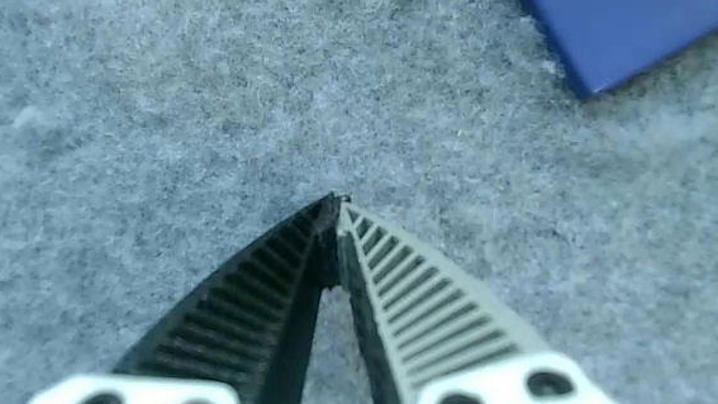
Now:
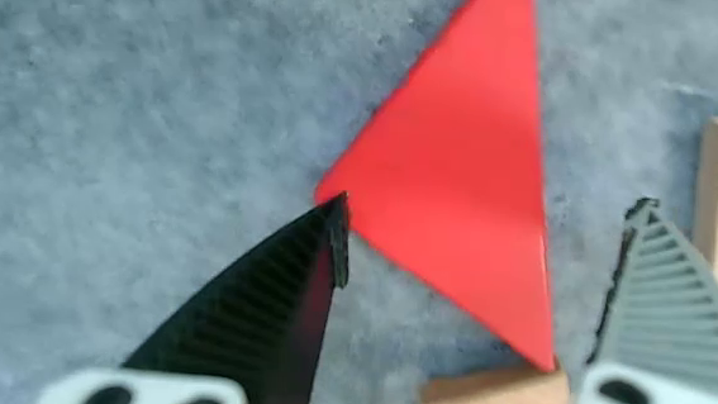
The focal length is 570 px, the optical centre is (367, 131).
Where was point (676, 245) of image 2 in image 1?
on the gripper
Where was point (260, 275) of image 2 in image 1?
on the gripper
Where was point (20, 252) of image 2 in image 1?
out of view
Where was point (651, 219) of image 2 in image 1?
on the gripper
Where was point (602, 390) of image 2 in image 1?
on the gripper
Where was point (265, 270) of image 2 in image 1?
on the gripper
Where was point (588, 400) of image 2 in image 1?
on the gripper
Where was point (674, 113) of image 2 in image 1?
out of view
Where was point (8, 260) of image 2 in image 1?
out of view
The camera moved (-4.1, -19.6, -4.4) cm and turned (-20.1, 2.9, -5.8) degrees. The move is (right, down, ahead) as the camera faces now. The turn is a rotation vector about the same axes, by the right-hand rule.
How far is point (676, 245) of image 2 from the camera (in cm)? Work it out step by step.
Same point in image 1: it moves with the camera, so can't triangulate
Depth ≈ 10.1 cm
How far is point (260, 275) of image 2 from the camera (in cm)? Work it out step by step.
Same point in image 1: it moves with the camera, so can't triangulate
Depth ≈ 10.2 cm
